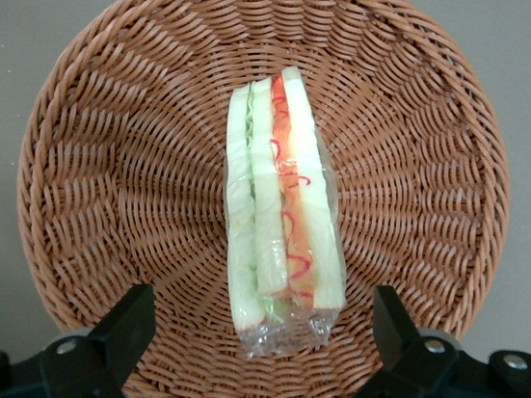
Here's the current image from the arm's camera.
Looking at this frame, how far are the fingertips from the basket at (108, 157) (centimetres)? 16 cm.
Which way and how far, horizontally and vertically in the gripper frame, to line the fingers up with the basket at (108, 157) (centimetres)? 12 cm left / 5 cm up.
